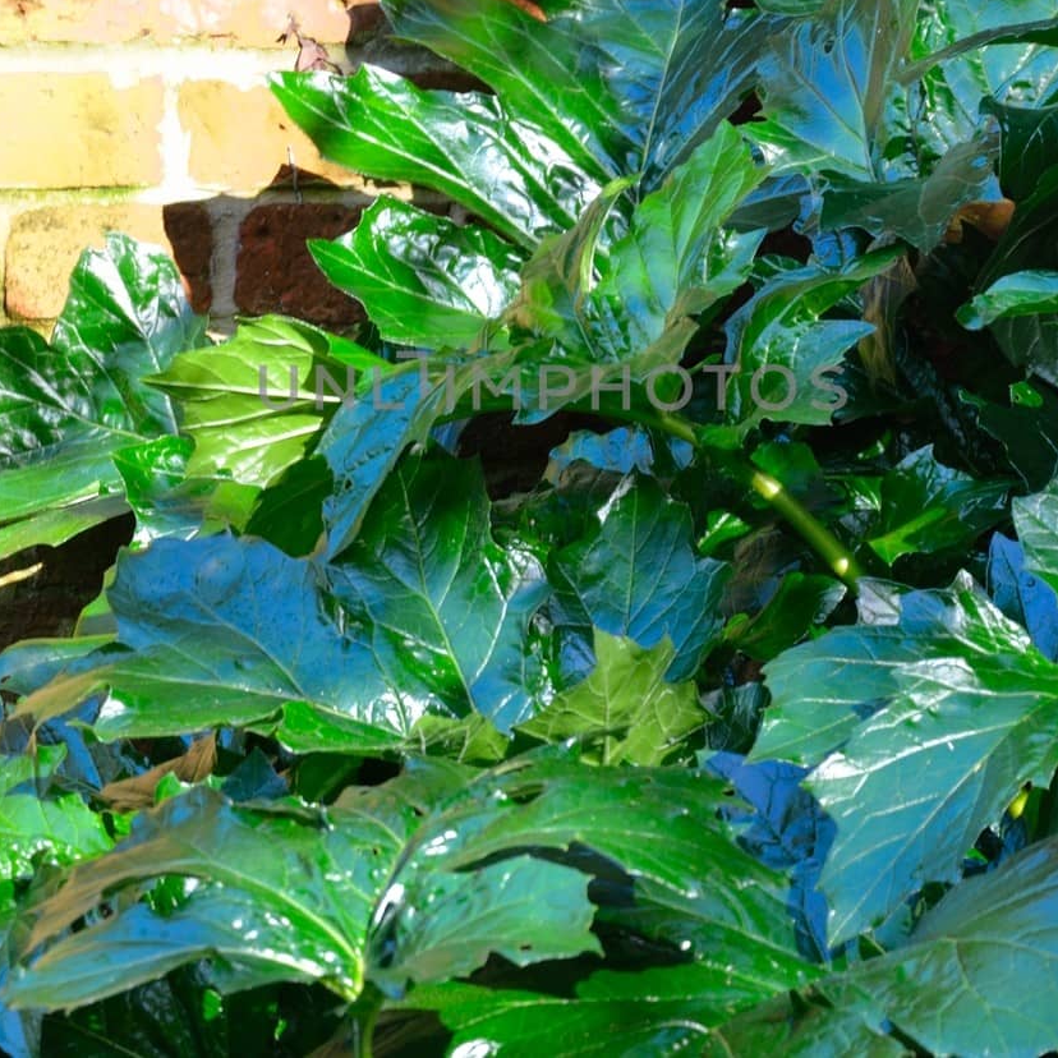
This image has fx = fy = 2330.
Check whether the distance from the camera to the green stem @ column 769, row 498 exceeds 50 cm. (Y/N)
Y
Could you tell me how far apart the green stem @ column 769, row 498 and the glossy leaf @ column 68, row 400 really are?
About 42.4 cm
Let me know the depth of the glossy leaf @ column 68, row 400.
About 123.2 cm
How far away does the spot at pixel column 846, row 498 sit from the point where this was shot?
About 102.3 cm
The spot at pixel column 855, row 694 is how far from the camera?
About 83.3 cm
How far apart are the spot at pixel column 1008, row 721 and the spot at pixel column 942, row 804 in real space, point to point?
About 4.6 cm
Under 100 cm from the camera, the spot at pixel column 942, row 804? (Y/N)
Y
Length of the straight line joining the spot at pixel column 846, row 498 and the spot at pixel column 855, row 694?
About 20.1 cm
